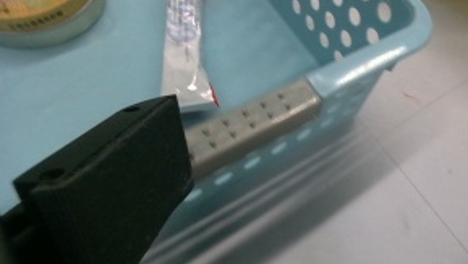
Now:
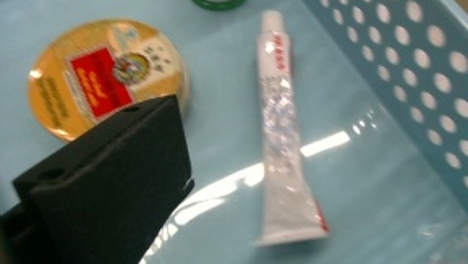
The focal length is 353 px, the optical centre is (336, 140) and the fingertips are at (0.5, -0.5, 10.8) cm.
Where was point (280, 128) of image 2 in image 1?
[183, 24]
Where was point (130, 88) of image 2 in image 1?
out of view
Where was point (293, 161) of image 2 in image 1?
[192, 49]
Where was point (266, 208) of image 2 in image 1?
[162, 87]
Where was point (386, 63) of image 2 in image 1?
out of view
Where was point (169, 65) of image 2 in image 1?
out of view
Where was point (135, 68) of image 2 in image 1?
out of view
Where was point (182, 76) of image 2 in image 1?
out of view
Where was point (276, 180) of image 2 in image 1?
[174, 64]
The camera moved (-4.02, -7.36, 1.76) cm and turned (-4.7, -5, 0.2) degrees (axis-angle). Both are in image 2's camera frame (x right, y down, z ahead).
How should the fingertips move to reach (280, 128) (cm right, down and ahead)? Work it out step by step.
Match in image 1: (183, 24)
Lens distortion: small
Corrected for the turn = (183, 24) rotated by (4.7, 5, -0.2) degrees = (214, -4)
Parallax in y = -4 - 128 = -132 px
Pixels from centre = -4 - 140 = -144 px
Depth = (focal length * move down - pixels from centre * move ahead) / parallax = (353 * (-7.36) - (-144) * 1.76) / (-132) = (-2598.08 - (-253.44)) / (-132) = -2344.64 / (-132) = 17.8 cm
Right of the camera = (x - centre x) * depth / focal length = (280 - 336) * 17.8 / 353 = -2.8 cm
Down from the camera = (y - centre y) * depth / focal length = (128 - 140) * 17.8 / 353 = -0.6 cm
From the fingertips = (right, down, depth) - fingertips = (-2.8, -0.6, 17.8) - (0.5, -0.5, 10.8) = (-3.3, -0.1, 7.0) cm
Between the fingers? no
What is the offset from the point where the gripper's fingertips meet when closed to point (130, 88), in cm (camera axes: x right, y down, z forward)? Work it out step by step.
Match in image 1: out of view, so can't triangulate
Depth ≈ 17.0 cm
Right of the camera ≈ -10.1 cm
Down from the camera ≈ -2.5 cm
From the fingertips = (right, down, depth) - fingertips = (-10.1, -2.5, 17.0) - (0.5, -0.5, 10.8) = (-10.6, -2.0, 6.2) cm
Between the fingers? no
